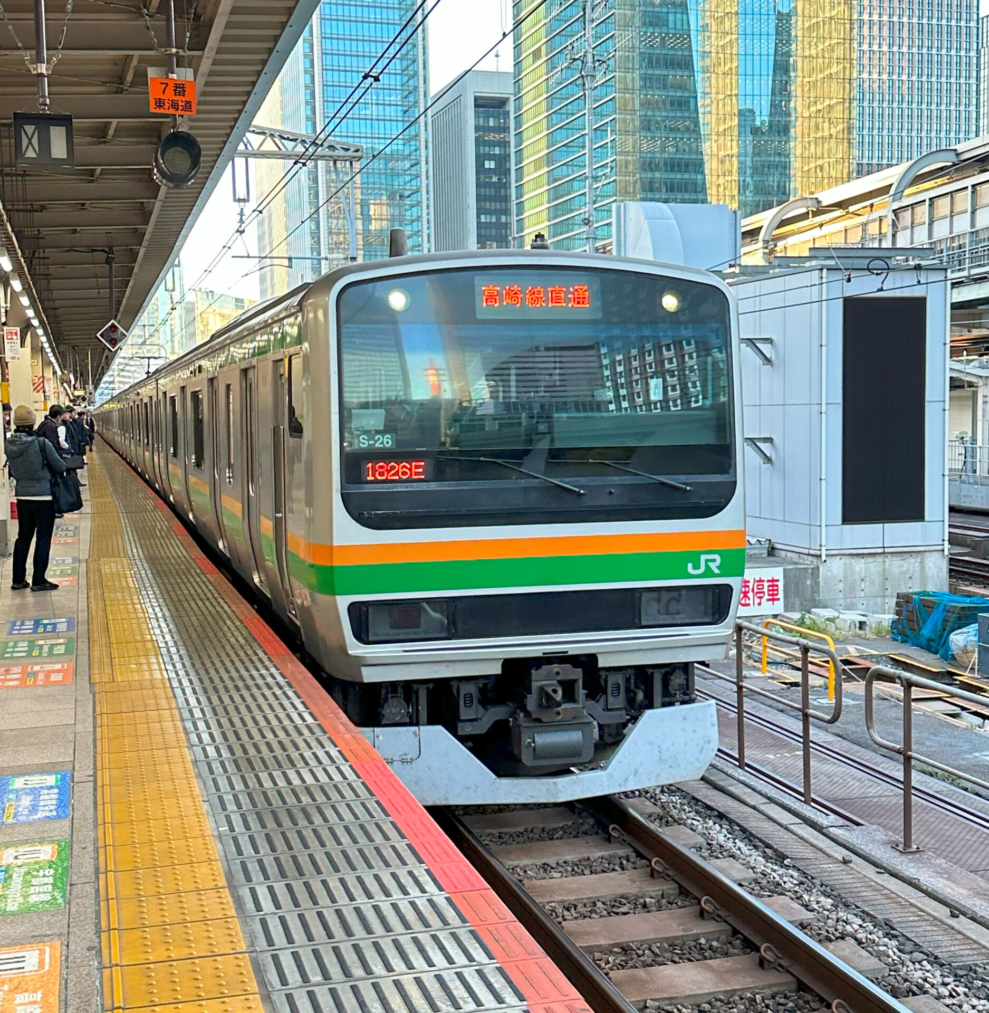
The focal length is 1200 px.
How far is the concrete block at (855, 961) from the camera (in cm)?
462.9
